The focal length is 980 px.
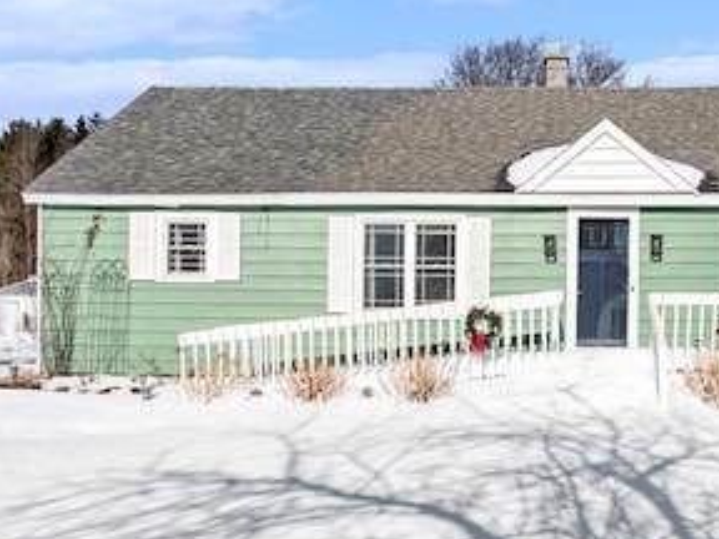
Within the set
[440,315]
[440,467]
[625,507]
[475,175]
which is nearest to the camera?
[625,507]

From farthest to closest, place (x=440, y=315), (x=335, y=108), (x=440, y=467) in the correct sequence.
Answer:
(x=335, y=108) > (x=440, y=315) > (x=440, y=467)

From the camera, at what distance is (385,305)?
16180 mm

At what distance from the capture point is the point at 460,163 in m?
16.7

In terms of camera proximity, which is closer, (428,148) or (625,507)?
(625,507)

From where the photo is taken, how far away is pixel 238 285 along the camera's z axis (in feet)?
54.7

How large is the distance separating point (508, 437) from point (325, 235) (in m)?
7.99

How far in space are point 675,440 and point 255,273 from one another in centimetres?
941

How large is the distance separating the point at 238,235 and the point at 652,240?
675 cm

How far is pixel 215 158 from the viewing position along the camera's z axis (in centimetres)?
1788

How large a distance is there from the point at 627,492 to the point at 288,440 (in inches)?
148

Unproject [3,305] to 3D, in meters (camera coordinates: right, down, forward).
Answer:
(-10.36, 1.12, 31.54)

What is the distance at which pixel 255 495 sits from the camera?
22.8 feet

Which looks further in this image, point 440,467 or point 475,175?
point 475,175

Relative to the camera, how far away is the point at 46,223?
1761cm

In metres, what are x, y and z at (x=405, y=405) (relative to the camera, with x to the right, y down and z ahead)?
(0.54, 1.58, 11.41)

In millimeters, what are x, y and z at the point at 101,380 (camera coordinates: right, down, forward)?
(-3981, 1768, 16391)

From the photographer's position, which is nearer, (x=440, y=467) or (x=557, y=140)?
(x=440, y=467)

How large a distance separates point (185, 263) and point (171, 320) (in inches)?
39.1

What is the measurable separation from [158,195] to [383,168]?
3.65 m

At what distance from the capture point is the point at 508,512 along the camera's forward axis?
6.11m

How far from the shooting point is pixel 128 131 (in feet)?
62.8

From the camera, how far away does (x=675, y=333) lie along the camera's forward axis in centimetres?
1354
